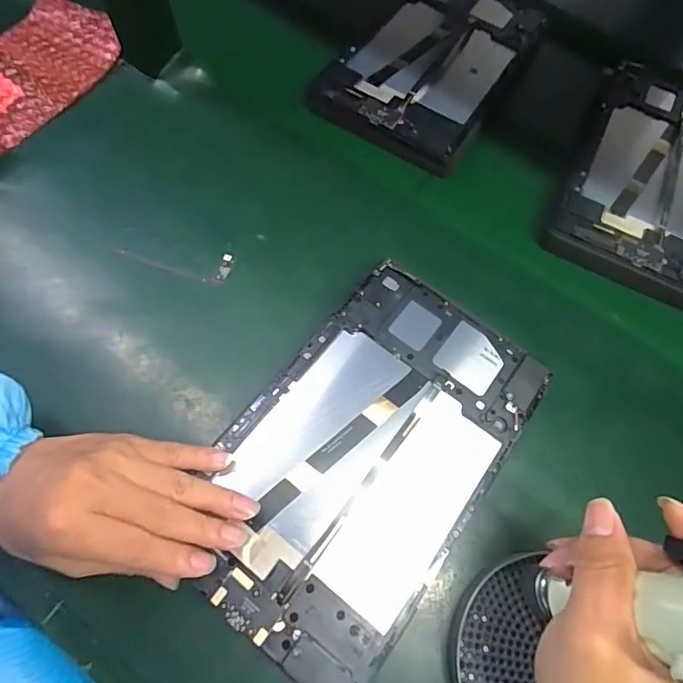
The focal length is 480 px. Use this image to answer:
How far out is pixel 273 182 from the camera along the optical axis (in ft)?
1.366

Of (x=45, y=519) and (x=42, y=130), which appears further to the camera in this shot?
(x=42, y=130)

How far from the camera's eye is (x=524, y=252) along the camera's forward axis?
0.400 metres

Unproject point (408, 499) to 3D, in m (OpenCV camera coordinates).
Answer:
(0.043, 0.097, 0.301)

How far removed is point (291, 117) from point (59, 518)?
1.187ft

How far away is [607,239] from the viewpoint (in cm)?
37.8

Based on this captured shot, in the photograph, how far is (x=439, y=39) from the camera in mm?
462

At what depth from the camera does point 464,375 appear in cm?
32.2

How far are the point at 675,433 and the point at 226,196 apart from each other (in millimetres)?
394

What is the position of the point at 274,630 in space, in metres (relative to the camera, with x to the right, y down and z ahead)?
(-0.035, 0.155, 0.269)

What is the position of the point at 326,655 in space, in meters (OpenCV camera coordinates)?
(-0.006, 0.166, 0.264)

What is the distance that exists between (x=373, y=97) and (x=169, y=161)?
0.628ft

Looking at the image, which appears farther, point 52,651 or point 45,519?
point 52,651

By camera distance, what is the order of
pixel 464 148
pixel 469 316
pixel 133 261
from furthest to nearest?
pixel 464 148, pixel 133 261, pixel 469 316

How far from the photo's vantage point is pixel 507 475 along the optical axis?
32.5cm

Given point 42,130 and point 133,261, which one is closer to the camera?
point 133,261

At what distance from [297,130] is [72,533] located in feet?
1.163

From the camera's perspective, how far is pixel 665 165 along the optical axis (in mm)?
414

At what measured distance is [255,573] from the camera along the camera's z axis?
10.96 inches

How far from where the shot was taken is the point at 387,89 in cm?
43.5

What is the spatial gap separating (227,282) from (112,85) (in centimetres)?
23.5

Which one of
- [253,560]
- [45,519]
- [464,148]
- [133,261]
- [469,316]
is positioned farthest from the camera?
[464,148]

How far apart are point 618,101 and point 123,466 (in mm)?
513
